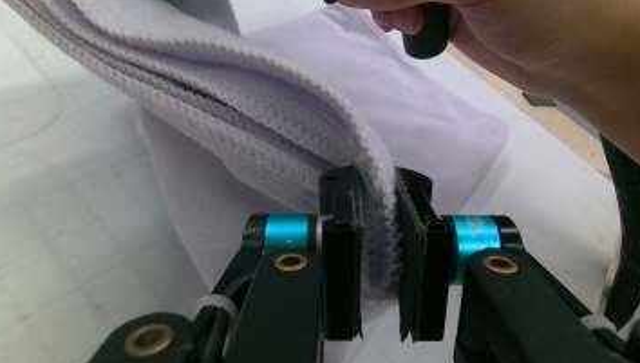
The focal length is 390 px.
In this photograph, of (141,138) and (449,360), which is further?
(141,138)

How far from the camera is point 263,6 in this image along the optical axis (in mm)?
336

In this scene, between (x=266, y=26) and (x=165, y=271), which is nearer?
(x=165, y=271)

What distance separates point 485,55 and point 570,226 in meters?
0.176

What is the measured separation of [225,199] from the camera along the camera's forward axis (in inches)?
7.51

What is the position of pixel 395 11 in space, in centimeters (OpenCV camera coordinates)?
(3.5, -7.9, 18.0)

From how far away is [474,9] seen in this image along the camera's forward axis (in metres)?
0.145

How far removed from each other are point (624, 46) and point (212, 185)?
182 mm

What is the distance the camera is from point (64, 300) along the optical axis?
154 millimetres

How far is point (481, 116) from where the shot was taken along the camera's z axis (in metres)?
0.344

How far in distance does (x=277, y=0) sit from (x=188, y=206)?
0.240 m

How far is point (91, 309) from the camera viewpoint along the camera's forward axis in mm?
155

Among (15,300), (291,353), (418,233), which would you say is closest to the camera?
(291,353)

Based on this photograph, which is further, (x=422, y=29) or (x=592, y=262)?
(x=592, y=262)

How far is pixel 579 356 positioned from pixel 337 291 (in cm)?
4.1

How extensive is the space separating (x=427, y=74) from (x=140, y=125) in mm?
251

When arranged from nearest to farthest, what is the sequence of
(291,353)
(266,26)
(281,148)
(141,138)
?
(291,353), (281,148), (141,138), (266,26)

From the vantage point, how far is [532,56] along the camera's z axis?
15.3cm

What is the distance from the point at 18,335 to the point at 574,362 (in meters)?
0.171

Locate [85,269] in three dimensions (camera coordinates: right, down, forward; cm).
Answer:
(-9.6, 3.6, 16.3)

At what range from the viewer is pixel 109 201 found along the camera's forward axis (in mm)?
185

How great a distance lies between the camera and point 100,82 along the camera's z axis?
22.7 centimetres

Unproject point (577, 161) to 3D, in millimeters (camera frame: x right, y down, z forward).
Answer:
(238, -18, 351)
